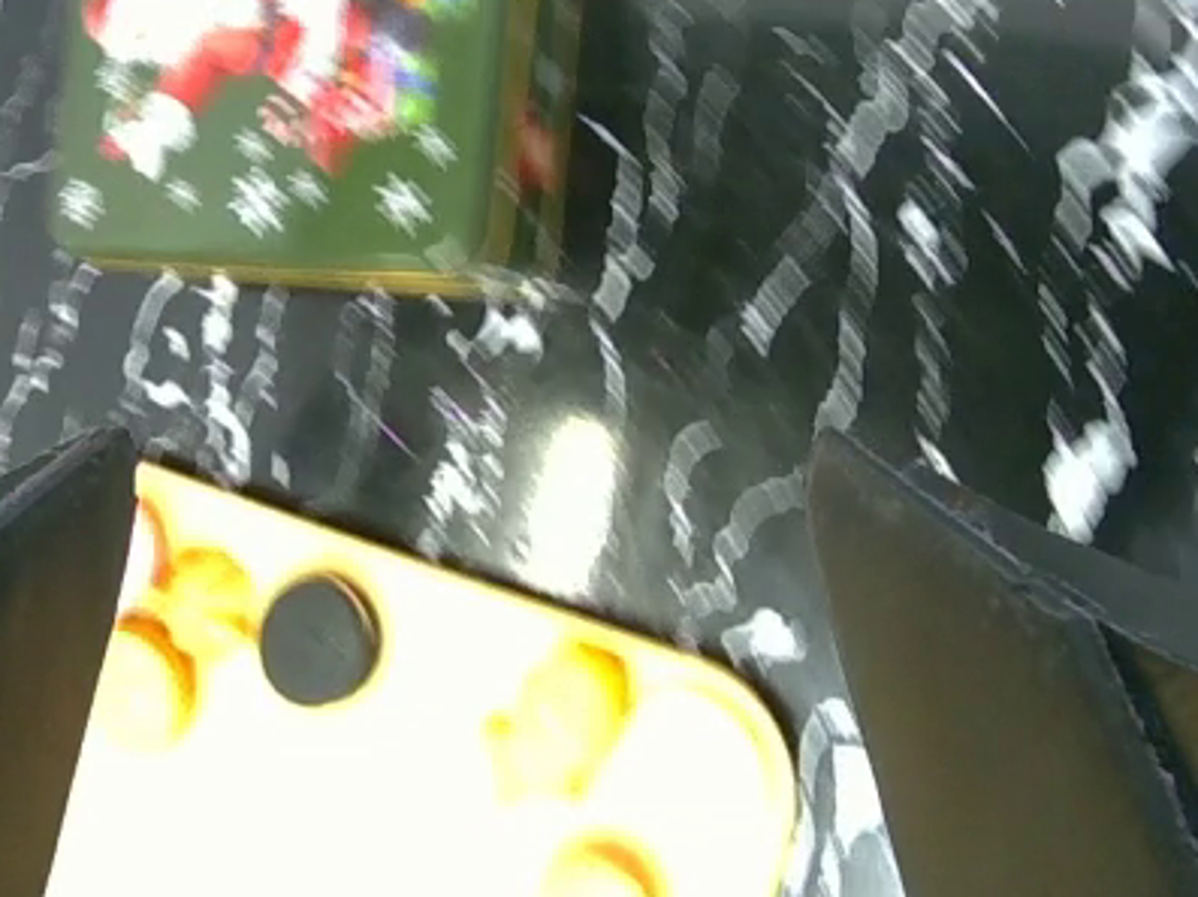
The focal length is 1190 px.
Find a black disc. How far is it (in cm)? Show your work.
Pixel: (318, 632)
Edge pixels: (276, 599), (361, 684)
Size in the image = sqrt((361 - 276)^2 + (684 - 599)^2) = 120 px
Real size: about 4.3 cm
Distance = focal length * real size / size in the image = 1190 * 4.3 / 120 = 42.6 cm
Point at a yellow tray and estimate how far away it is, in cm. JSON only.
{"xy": [538, 819], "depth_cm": 38.1}
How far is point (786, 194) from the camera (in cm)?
37.0
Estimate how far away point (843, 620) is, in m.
0.136
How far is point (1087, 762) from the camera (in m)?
0.082
